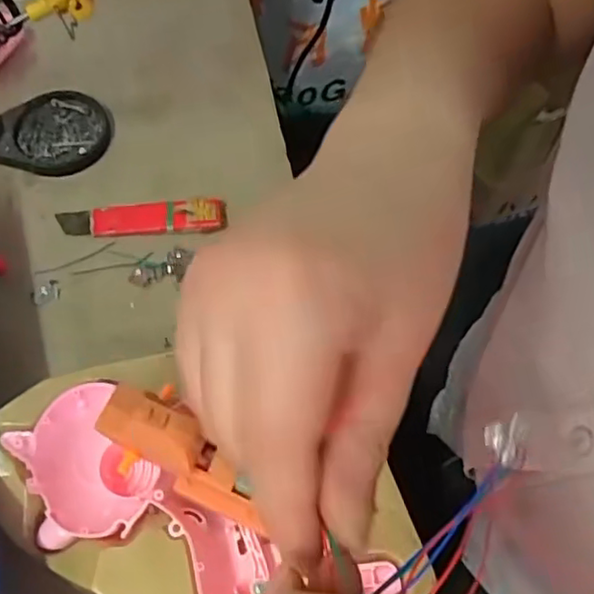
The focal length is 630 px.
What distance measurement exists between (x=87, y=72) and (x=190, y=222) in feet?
0.492

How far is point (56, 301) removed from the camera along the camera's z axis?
37.2 cm

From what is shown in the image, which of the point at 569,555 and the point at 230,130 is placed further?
the point at 230,130

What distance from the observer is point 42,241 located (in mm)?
396

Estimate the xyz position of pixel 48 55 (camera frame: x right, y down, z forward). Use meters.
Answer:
(-0.188, -0.180, 0.465)

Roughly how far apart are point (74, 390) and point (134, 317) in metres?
0.081

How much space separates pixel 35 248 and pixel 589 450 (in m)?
0.326

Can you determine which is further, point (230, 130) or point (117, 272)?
point (230, 130)

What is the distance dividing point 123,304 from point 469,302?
197 millimetres

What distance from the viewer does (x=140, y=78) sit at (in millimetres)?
460

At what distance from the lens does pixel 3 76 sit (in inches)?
18.67

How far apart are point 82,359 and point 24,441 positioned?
78mm

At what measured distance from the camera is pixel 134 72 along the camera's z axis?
459 mm

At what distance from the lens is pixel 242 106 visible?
457 mm

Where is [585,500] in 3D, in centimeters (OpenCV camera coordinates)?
(11.1, 8.0, 25.6)

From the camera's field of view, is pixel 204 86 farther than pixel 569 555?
Yes

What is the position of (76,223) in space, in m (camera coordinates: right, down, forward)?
(-0.144, -0.047, 0.397)

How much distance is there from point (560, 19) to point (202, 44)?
26.7cm

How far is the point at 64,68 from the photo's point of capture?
1.495 feet

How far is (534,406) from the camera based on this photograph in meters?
0.284

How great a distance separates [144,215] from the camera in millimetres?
401

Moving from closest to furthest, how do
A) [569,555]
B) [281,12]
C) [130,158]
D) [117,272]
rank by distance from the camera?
[569,555], [117,272], [130,158], [281,12]

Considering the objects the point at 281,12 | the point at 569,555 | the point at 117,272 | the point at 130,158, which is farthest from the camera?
the point at 281,12
